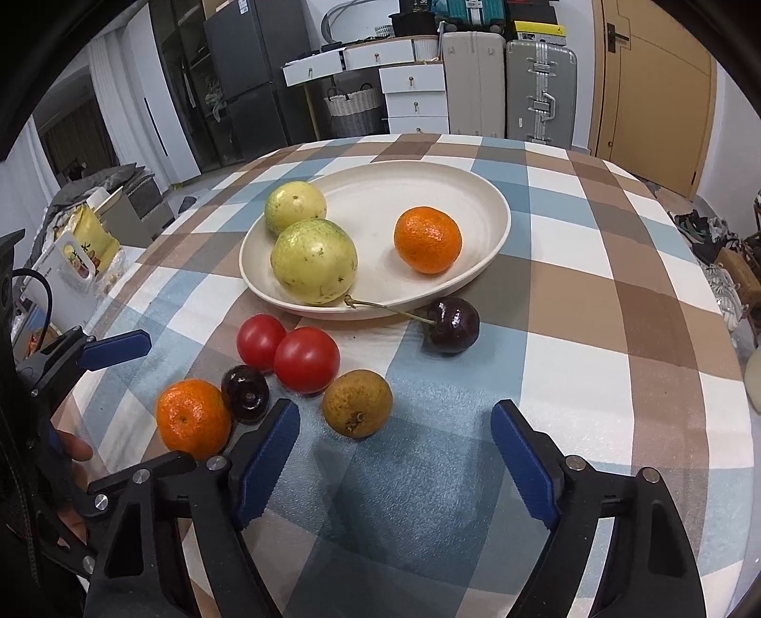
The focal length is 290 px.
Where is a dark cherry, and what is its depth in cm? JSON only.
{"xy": [244, 385], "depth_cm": 12.3}
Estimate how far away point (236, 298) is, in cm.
19.6
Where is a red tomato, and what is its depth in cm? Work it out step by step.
Pixel: (307, 359)
Opposite edges: (292, 389), (322, 330)
Size in pixels = √((322 - 292)² + (389 - 330)²) = 66 px
Actual size ≈ 3.1 cm
Depth = focal length × actual size / size in pixels = 290 × 3.1 / 66 = 13.6 cm
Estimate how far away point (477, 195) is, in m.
0.217
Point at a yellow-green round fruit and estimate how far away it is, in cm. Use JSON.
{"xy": [313, 258], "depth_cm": 14.2}
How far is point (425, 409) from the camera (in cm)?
13.3
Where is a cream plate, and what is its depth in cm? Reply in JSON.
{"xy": [368, 196], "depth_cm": 25.2}
